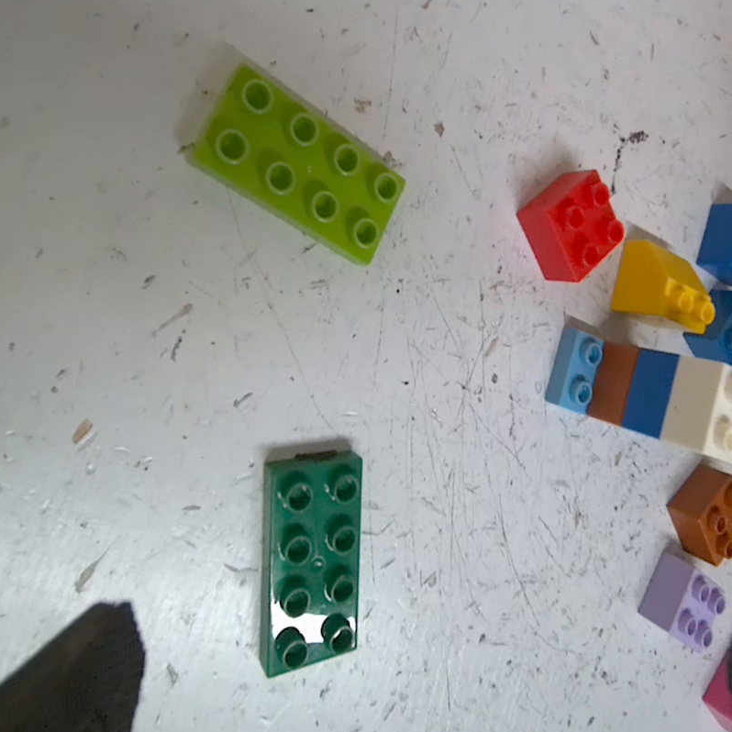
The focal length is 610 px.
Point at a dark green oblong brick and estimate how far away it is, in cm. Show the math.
Location: (312, 563)
Opposite edges: (265, 561), (359, 562)
Apparent size = sqrt((359 - 265)^2 + (562 - 561)^2) = 94 px
Real size ≈ 3.2 cm
Distance from the camera = focal length * real size / apparent size = 610 * 3.2 / 94 = 20.8 cm
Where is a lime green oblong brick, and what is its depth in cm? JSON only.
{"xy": [298, 160], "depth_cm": 19.1}
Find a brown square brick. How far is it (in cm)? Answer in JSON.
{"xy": [711, 513], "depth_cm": 30.0}
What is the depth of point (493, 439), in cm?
25.0
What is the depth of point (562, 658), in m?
0.278
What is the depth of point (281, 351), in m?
0.201
